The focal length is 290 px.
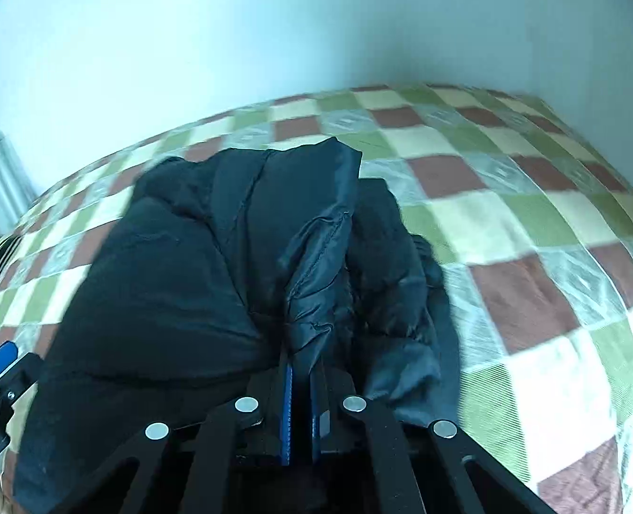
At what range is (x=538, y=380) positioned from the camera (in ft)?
0.547

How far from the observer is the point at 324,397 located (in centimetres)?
7.6

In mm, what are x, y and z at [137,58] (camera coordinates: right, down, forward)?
(-474, -553, 543)

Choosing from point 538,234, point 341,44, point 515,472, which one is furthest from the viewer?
point 341,44

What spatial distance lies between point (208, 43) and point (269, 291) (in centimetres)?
75.0

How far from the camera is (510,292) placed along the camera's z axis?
229mm

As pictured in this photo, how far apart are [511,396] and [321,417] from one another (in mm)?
188

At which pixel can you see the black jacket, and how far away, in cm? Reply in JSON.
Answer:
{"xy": [165, 290], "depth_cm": 13.5}

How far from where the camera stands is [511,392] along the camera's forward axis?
0.552 ft

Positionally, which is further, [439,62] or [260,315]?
[439,62]

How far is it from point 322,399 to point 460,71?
0.873 meters

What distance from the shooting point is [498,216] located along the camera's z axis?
0.299 meters

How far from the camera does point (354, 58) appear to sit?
0.613m

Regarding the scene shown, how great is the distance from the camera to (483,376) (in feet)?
0.600

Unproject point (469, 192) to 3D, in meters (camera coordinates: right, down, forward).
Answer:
(0.197, -0.086, 0.334)

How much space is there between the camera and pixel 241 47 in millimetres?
577

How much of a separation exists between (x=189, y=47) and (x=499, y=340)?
0.849 metres

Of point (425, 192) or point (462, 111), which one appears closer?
point (425, 192)
